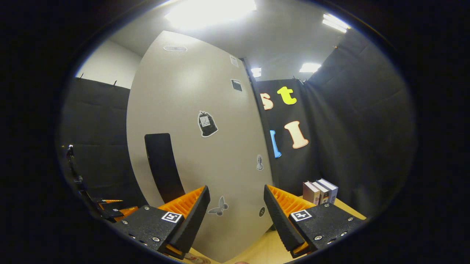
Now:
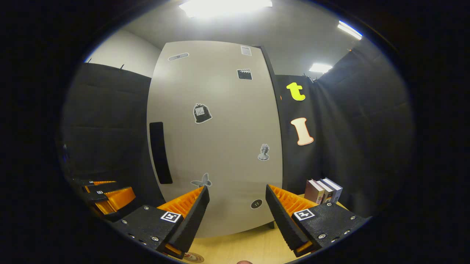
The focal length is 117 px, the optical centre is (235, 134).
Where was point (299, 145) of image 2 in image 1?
[294, 149]
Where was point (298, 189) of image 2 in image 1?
[296, 192]
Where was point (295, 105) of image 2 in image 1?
[287, 109]
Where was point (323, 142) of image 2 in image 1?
[318, 142]
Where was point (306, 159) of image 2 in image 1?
[302, 162]
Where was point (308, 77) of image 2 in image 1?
[298, 80]
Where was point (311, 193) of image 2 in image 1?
[308, 194]
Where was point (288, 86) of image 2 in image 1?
[278, 91]
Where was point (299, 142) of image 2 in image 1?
[294, 145]
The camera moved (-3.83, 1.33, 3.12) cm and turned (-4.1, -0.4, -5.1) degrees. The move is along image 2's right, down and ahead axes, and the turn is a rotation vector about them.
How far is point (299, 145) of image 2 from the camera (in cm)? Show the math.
In image 1: (294, 149)
Lens distortion: too large to triangulate
Depth ~ 87.7 cm
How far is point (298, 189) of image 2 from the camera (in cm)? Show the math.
In image 1: (296, 192)
Lens distortion: too large to triangulate
Depth ~ 74.6 cm
